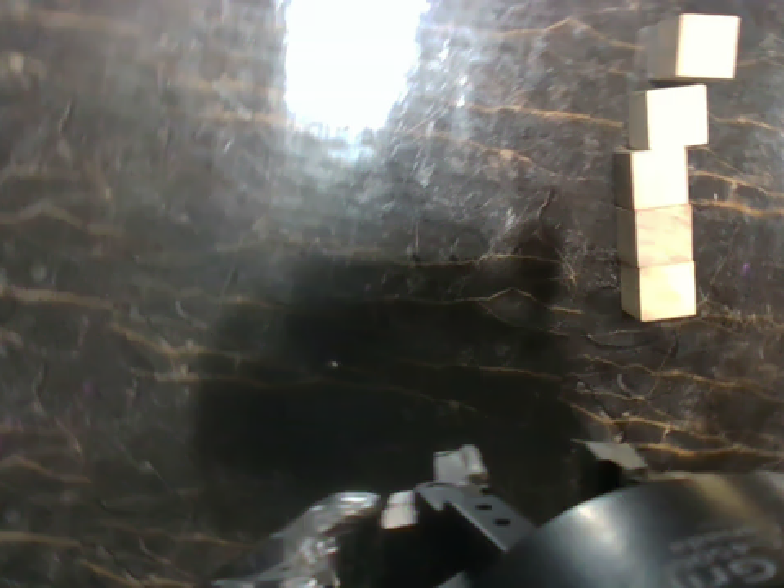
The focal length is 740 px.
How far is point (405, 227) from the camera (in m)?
0.410
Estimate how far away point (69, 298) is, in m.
0.404
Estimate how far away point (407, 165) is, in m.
0.403
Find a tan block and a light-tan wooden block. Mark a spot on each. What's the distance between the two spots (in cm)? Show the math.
Tan block: pixel (690, 43), depth ~ 37.1 cm
Light-tan wooden block: pixel (657, 227), depth ~ 39.0 cm
Difference in the image plane ~ 9.1 cm
Depth difference = 39.0 - 37.1 = 1.9 cm
Total distance = sqrt(difference in the image plane**2 + depth difference**2) = sqrt(9.1**2 + 1.9**2) = 9.3 cm
